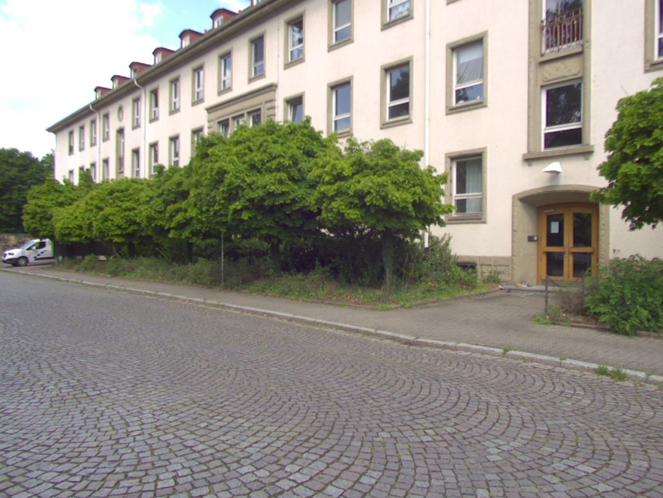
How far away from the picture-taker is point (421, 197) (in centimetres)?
1229

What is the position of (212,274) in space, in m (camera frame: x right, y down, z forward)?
(-3.93, 0.80, 17.43)

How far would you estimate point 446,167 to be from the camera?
1665cm

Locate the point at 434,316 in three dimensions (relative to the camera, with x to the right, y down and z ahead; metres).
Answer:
(2.16, 1.35, 10.81)

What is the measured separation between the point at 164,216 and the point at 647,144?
52.1 ft

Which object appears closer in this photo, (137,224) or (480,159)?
(480,159)

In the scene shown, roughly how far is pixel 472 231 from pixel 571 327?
7.08 m

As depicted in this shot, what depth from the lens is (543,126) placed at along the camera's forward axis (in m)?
14.5

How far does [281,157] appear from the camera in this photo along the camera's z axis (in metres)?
14.5

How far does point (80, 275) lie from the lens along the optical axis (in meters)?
27.2

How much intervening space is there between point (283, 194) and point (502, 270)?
6.75m

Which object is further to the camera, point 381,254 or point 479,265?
point 479,265

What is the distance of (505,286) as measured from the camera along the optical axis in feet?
49.1

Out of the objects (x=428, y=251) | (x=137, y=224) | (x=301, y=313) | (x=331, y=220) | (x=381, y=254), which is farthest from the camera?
(x=137, y=224)

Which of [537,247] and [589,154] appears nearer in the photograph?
[589,154]

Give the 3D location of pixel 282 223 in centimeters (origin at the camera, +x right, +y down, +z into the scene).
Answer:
(-139, -69, 1488)

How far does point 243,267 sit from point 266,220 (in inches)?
213

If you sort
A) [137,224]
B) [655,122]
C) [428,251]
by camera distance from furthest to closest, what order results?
1. [137,224]
2. [428,251]
3. [655,122]

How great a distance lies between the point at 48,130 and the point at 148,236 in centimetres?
3299

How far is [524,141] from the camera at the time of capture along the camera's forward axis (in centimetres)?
1466

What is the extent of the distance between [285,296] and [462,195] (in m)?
6.48

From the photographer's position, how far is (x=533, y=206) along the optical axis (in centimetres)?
1499

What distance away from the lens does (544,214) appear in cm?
1500
